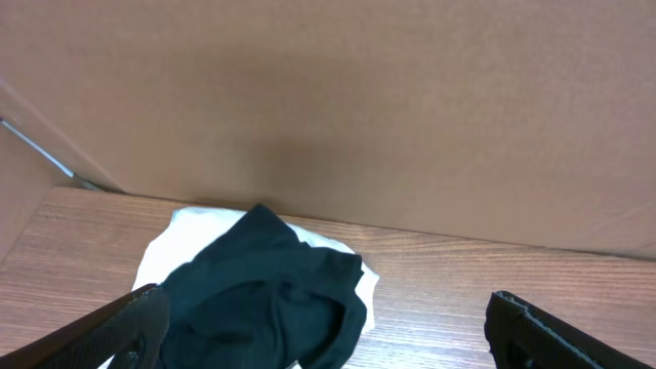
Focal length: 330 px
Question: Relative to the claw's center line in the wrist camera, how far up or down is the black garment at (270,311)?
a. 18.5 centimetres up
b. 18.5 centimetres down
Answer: b. 18.5 centimetres down

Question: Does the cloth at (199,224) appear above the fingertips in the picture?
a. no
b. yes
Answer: b. yes

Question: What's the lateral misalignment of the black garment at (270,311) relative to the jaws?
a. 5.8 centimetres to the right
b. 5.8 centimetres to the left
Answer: b. 5.8 centimetres to the left

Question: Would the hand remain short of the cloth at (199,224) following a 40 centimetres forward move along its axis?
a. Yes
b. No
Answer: b. No

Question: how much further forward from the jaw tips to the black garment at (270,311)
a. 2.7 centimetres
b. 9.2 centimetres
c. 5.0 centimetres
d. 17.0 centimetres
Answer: d. 17.0 centimetres

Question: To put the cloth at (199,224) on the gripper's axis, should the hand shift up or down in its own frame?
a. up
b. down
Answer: b. down

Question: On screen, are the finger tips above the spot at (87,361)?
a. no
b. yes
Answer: b. yes

